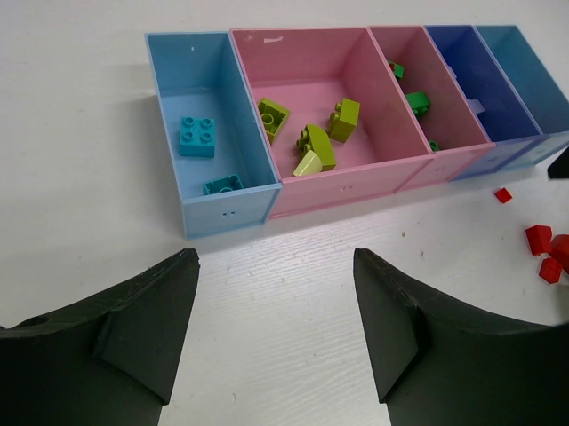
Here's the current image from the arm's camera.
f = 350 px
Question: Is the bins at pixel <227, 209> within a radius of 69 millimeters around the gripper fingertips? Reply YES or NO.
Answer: NO

